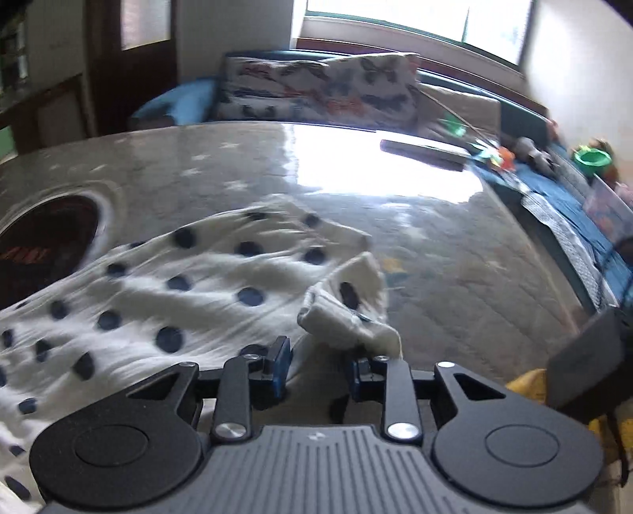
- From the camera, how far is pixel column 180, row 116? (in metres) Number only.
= 1.032
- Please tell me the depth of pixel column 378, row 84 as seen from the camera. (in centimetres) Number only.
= 134.8
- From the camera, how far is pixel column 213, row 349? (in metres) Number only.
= 0.171
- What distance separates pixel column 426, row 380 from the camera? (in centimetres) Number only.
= 8.4
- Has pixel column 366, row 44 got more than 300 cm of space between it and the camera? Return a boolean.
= False
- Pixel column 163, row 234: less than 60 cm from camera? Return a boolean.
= True
